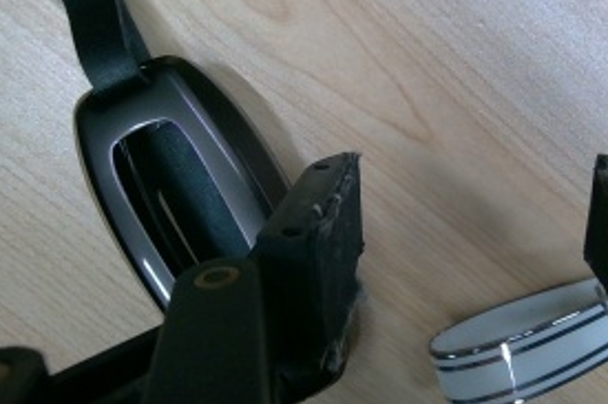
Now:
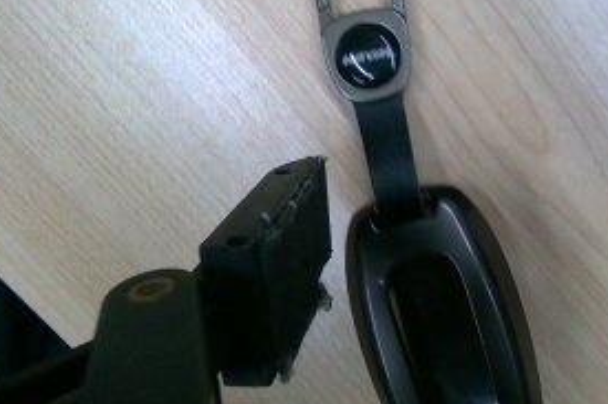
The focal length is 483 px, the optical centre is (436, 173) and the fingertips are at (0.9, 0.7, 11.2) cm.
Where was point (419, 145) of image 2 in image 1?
[144, 24]
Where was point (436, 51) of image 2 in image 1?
out of view
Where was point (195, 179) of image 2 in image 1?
out of view
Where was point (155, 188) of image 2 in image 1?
out of view
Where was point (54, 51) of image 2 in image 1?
out of view
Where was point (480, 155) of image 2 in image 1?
[216, 29]
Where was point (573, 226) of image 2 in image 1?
[331, 88]
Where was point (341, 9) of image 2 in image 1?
out of view
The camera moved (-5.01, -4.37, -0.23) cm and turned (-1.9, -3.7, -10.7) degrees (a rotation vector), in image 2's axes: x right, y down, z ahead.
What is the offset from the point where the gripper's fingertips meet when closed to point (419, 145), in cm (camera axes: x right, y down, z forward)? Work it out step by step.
In image 1: (144, 24)
Lens distortion: small
Corrected for the turn = (144, 24) rotated by (1.9, 3.7, 10.7) degrees = (215, -36)
Shift in x = 215 - 419 = -204 px
Pixels from centre = 215 - 436 = -221 px
Depth = (focal length * move right - pixels from centre * move ahead) / shift = (483 * (-5.01) - (-221) * (-0.23)) / (-204) = (-2419.83 - 50.83) / (-204) = -2470.66 / (-204) = 12.1 cm
Right of the camera = (x - centre x) * depth / focal length = (419 - 436) * 12.1 / 483 = -0.4 cm
Down from the camera = (y - centre y) * depth / focal length = (145 - 173) * 12.1 / 483 = -0.7 cm
Offset = (right, down, depth) - fingertips = (-0.4, -0.7, 12.1) - (0.9, 0.7, 11.2) = (-1.3, -1.4, 0.9) cm
Between the fingers? maybe
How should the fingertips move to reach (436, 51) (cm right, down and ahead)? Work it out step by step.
In image 1: out of view, so can't triangulate
Estimated depth ~ 12.1 cm
Right of the camera = (x - centre x) * depth / focal length = (436 - 436) * 12.1 / 483 = 0.0 cm
Down from the camera = (y - centre y) * depth / focal length = (51 - 173) * 12.1 / 483 = -3.1 cm
Offset = (right, down, depth) - fingertips = (0.0, -3.1, 12.1) - (0.9, 0.7, 11.2) = (-0.9, -3.8, 0.9) cm
Between the fingers? no
